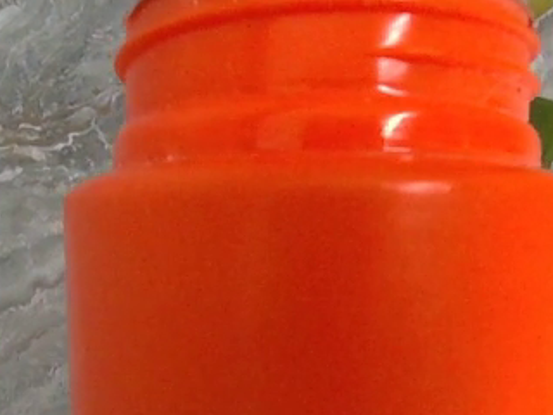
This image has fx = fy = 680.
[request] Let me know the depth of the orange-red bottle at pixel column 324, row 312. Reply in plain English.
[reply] The camera sees the orange-red bottle at pixel column 324, row 312 at a depth of 5.1 cm.
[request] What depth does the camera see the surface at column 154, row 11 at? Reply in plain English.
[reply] The image puts the surface at column 154, row 11 at a depth of 6.4 cm.
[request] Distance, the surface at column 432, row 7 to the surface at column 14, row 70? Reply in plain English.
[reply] The real-world distance between the surface at column 432, row 7 and the surface at column 14, row 70 is approximately 27.2 cm.
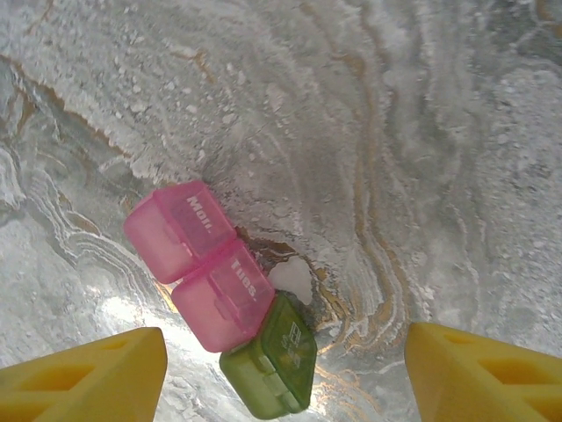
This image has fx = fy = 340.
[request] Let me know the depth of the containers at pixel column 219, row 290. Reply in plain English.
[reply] The camera sees the containers at pixel column 219, row 290 at a depth of 11.1 cm.
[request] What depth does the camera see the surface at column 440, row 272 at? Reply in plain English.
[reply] The image puts the surface at column 440, row 272 at a depth of 14.3 cm.
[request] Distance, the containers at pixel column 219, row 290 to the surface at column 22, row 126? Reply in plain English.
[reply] The real-world distance between the containers at pixel column 219, row 290 and the surface at column 22, row 126 is approximately 11.6 cm.
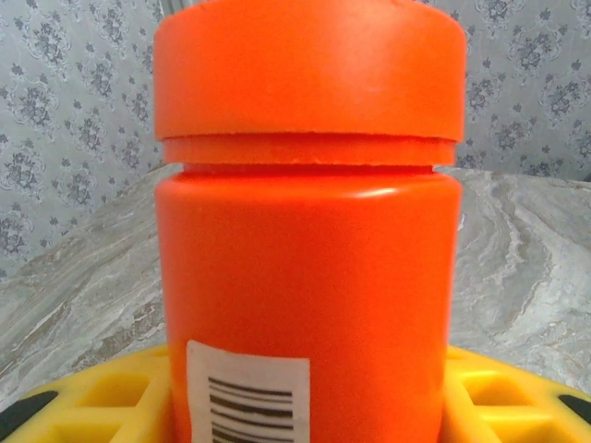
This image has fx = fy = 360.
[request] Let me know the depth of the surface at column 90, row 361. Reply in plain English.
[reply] The camera sees the surface at column 90, row 361 at a depth of 34.9 cm.
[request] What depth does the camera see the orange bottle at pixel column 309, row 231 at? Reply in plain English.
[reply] The image puts the orange bottle at pixel column 309, row 231 at a depth of 4.3 cm.
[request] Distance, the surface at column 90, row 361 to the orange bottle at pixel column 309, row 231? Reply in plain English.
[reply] The real-world distance between the surface at column 90, row 361 and the orange bottle at pixel column 309, row 231 is approximately 39.3 cm.
